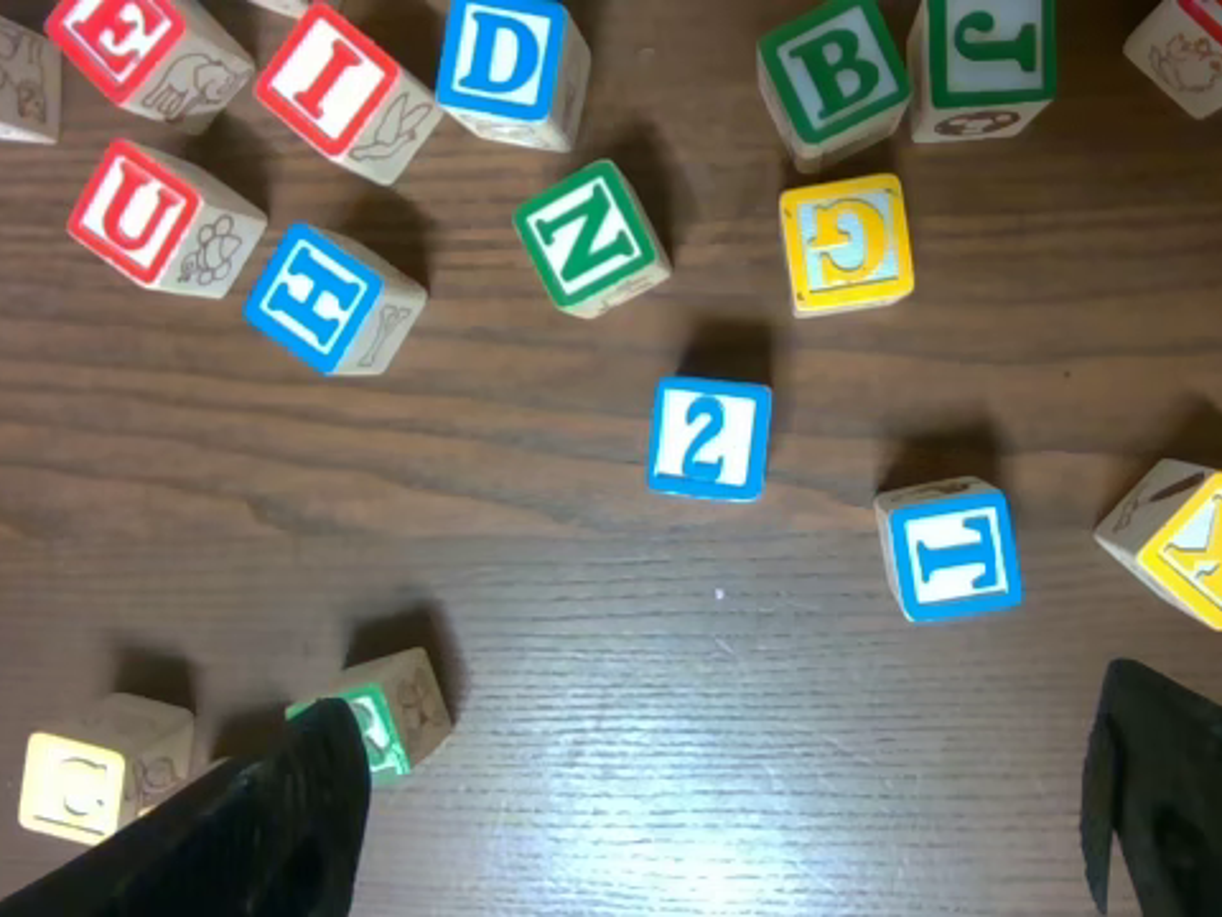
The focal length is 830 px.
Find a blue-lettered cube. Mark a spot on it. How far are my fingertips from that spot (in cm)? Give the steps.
Where the fingertips would meet: at (705, 758), depth ≈ 9.5 cm
Blue-lettered cube: at (334, 304), depth ≈ 21.6 cm
Forward = object depth − fingertip depth = 21.6 − 9.5 = 12.1 cm
Right of the fingertips ≈ -9.8 cm
Down from the fingertips ≈ -7.4 cm
Total distance = √(forward² + right² + down²) = √(12.1² + (-9.8)² + (-7.4)²) = 17.2 cm
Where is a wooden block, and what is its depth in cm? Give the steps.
Position in the image: (339, 90)
Edge pixels: (310, 144), (386, 55)
Size in pixels = √((386 − 310)² + (144 − 55)²) = 117 px
Physical size ≈ 3.0 cm
Distance = focal length × physical size ÷ size in pixels = 830 × 3.0 ÷ 117 = 21.3 cm
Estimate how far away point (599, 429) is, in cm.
24.5
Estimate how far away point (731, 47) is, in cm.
23.2
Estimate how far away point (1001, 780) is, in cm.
24.4
